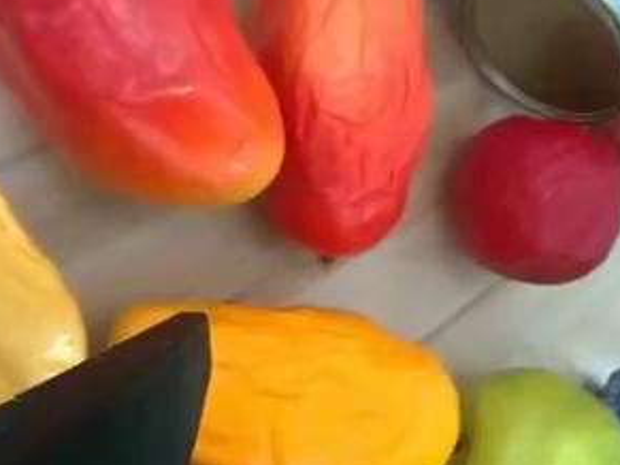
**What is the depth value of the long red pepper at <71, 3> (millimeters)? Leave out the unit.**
152

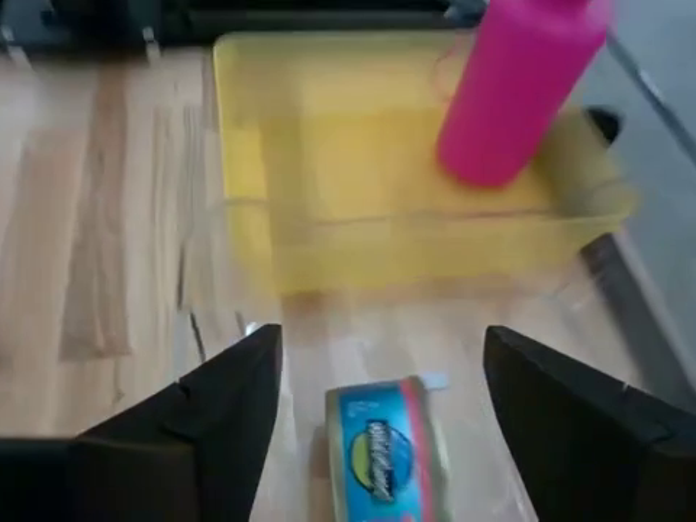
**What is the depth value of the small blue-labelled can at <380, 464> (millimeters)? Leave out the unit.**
182

